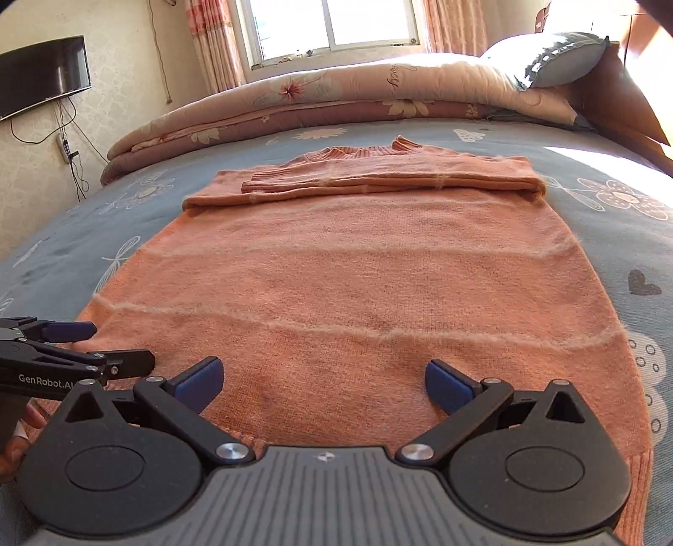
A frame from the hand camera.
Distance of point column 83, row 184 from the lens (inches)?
Approximately 58.2in

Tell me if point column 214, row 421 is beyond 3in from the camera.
Yes

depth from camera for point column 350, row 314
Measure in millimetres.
Approximately 212mm

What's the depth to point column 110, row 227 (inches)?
Approximately 20.4in

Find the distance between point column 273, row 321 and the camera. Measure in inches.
Approximately 8.6in

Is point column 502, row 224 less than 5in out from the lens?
No

